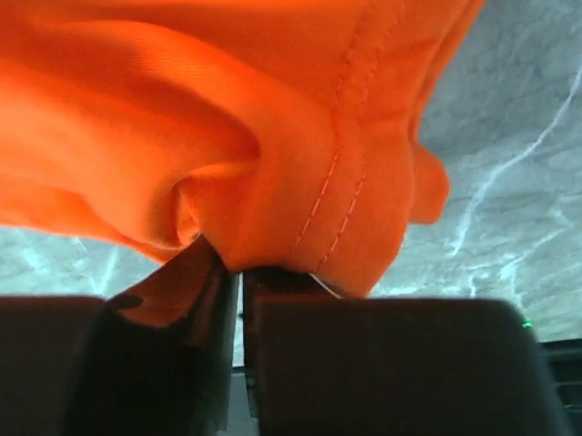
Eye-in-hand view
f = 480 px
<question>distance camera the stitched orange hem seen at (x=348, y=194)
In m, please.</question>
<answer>0.107</answer>
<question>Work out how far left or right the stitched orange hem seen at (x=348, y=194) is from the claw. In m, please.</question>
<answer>0.025 to the right</answer>
